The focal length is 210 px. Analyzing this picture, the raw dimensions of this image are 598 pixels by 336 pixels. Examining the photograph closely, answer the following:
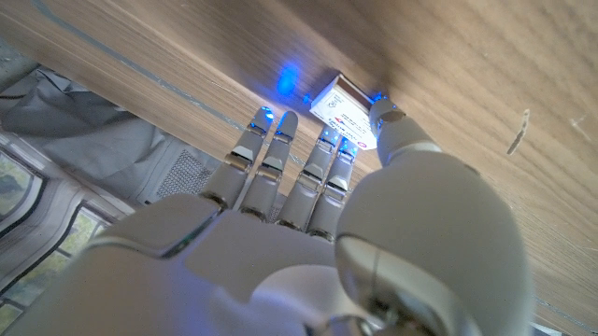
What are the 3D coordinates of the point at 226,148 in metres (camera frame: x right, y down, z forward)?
(-0.075, -0.024, 0.205)

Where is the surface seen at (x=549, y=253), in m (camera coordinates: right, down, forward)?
(0.169, 0.049, 0.142)

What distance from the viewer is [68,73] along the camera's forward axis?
204mm

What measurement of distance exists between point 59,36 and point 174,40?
124mm

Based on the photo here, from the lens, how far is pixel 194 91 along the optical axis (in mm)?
141

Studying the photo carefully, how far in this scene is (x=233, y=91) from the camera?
0.411 feet

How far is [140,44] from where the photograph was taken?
12.3 cm

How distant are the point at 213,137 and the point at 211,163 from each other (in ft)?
0.285

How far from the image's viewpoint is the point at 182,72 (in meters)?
0.130

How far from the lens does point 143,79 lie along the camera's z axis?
0.517 ft

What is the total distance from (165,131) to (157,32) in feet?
0.466

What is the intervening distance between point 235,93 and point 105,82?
0.513 ft

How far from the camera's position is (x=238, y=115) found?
0.479 ft

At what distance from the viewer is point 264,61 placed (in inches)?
3.88

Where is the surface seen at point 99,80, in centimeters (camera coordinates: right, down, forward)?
(-18.6, -8.0, 19.0)

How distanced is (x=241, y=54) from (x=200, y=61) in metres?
0.031

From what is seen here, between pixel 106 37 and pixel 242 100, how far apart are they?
9.4 centimetres

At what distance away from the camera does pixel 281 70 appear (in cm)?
10.0
